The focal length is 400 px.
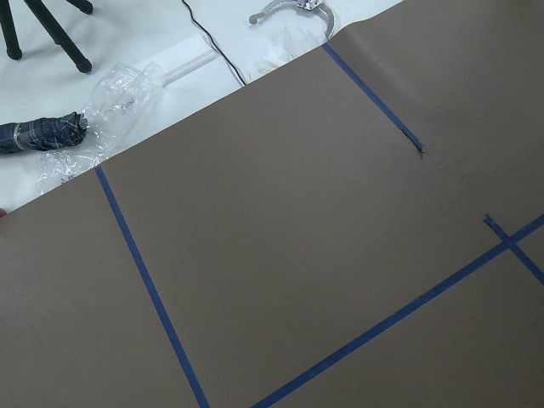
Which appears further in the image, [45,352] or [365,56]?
[365,56]

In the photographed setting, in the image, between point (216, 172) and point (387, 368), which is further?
point (216, 172)

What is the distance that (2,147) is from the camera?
707 mm

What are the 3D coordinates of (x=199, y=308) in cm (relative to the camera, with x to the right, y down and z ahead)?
(-8.9, 12.4, 48.2)

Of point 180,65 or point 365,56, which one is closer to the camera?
point 365,56

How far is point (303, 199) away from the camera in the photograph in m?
0.527

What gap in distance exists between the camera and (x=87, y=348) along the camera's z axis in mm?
477

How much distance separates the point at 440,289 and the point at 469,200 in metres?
0.125

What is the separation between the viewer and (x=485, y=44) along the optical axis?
600 mm

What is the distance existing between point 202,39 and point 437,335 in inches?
27.33

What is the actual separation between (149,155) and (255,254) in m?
0.224

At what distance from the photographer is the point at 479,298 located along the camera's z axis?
45.2 cm

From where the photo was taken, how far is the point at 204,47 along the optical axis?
80.2 centimetres

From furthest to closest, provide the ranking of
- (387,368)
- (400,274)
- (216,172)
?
(216,172) > (400,274) > (387,368)

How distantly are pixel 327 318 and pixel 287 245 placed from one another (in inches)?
4.01

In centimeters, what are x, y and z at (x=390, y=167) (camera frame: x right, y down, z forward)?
(15.9, -5.2, 53.2)

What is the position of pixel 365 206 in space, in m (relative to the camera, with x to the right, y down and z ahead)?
(0.120, 0.001, 0.513)

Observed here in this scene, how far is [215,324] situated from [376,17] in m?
0.537

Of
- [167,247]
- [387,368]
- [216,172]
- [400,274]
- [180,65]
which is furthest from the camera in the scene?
[180,65]

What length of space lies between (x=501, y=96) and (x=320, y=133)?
0.859ft

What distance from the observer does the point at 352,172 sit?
0.535 metres

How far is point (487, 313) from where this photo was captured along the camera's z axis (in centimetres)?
44.4

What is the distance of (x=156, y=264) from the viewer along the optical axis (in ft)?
1.677
